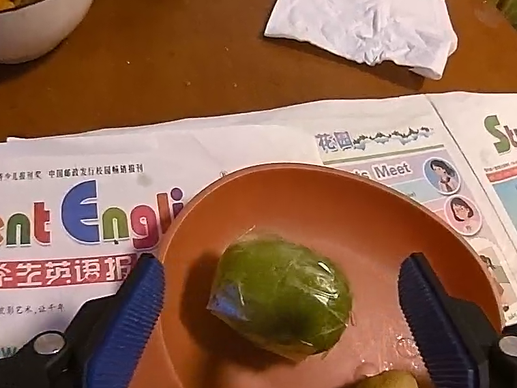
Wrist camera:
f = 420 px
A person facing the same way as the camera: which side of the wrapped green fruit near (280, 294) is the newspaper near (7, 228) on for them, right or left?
left
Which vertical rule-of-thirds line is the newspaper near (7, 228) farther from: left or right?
right
